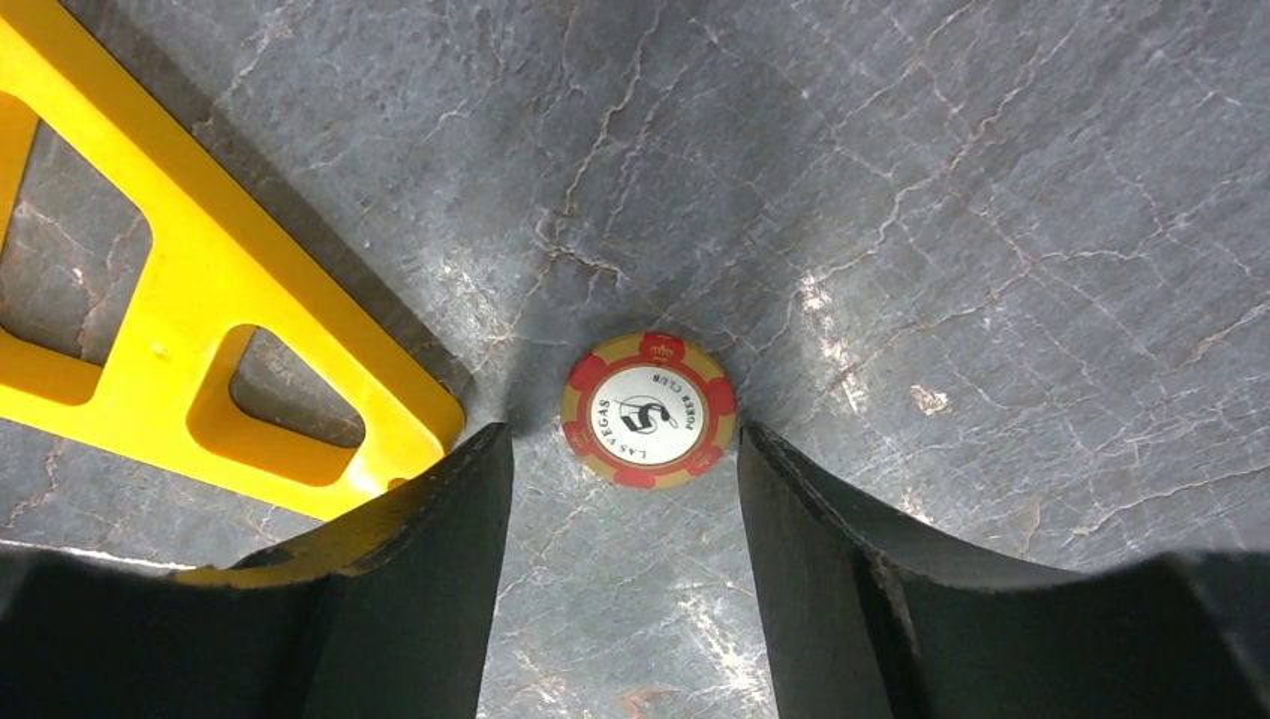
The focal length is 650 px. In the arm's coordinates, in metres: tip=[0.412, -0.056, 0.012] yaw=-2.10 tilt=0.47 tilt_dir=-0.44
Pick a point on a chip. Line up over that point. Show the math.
Chip: pixel (650, 400)
Going straight down, the gripper lands at: (624, 434)
Gap right in the image ≈ 0.006 m
Gap up in the image ≈ 0.012 m
Image right, in the arm's axes = (cos(yaw), sin(yaw)) = (cos(-2.10), sin(-2.10)) = (-0.505, -0.863)
Image up, in the arm's axes = (-sin(yaw), cos(yaw)) = (0.863, -0.505)
Move = gap right · image right + gap up · image up = 0.006 · (-0.505, -0.863) + 0.012 · (0.863, -0.505) = (0.007, -0.011) m
New position = tip + move = (0.412, -0.056) + (0.007, -0.011) = (0.419, -0.067) m
Length of the move = √(0.007² + (-0.011)²) = 0.013 m
Lined up before moving (within 0.02 m)? 0.013 < 0.02, so yes
